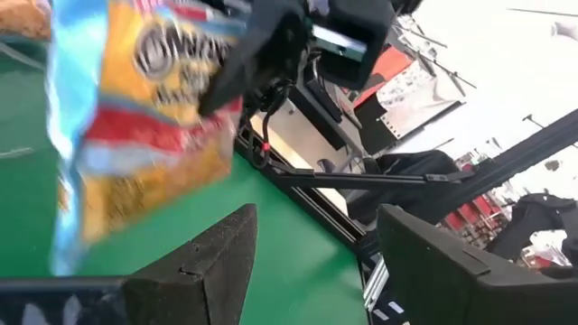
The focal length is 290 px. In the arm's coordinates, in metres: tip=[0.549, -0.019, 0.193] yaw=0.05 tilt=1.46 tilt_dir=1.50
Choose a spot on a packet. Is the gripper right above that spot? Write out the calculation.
Packet: pixel (139, 50)
Going straight down, the gripper lands: below the image
Gap right in the image: about -0.089 m
Gap up in the image: about 0.043 m
Image right, in the arm's axes = (cos(yaw), sin(yaw)) = (cos(0.05), sin(0.05)) = (0.999, 0.050)
Image up, in the arm's axes = (-sin(yaw), cos(yaw)) = (-0.050, 0.999)
Move = gap right * image right + gap up * image up = -0.089 * (0.999, 0.050) + 0.043 * (-0.050, 0.999) = (-0.091, 0.039) m
New position = tip + move = (0.549, -0.019) + (-0.091, 0.039) = (0.458, 0.020) m
Distance to move = sqrt((-0.091)^2 + 0.039^2) = 0.099 m
Lined up (within 0.02 m)? 0.099 >= 0.02, so no
